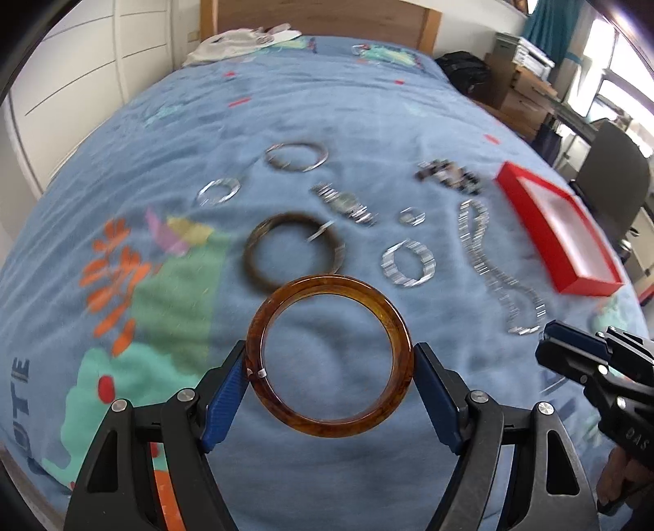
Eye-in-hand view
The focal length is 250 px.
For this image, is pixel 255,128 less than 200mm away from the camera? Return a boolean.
False
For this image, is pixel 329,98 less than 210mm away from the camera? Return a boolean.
False
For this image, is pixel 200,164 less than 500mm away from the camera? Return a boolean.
True
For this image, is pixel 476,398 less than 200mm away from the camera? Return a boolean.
True
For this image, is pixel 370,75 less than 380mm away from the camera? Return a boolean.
False
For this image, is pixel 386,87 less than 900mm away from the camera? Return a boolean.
True
